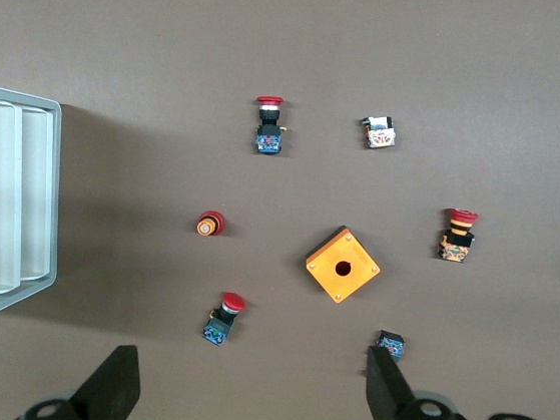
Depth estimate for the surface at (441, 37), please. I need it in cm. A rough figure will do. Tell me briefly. 55 centimeters from the camera.
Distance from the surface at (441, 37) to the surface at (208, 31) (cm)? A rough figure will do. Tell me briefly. approx 33 centimeters
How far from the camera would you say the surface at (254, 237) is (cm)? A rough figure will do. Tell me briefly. Roughly 60 centimeters.
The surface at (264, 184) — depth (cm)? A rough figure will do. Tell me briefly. Close to 59 centimeters.
